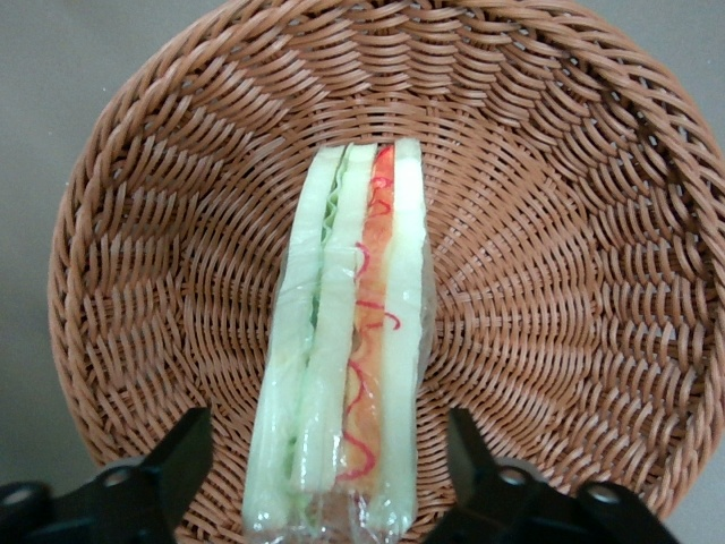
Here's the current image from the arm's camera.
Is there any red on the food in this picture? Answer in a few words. Yes, there are red squiggles.
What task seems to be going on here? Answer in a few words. Picking up or placing a sandwich
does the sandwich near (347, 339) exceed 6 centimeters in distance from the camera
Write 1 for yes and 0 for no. 1
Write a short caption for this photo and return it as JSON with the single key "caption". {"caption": "A plastic-wrapped sandwich in a round woven basket, with two black gripper fingers at the bottom"}
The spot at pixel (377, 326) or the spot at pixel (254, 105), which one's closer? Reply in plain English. Weighing the spot at pixel (254, 105) against the spot at pixel (377, 326) for camera distance, the nearer is the spot at pixel (377, 326).
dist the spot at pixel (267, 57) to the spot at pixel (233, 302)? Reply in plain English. The estimated distance from the spot at pixel (233, 302) to the spot at pixel (267, 57) is 11.9 centimeters.
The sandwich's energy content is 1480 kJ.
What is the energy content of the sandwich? The sandwich's energy content is 1480 kJ.
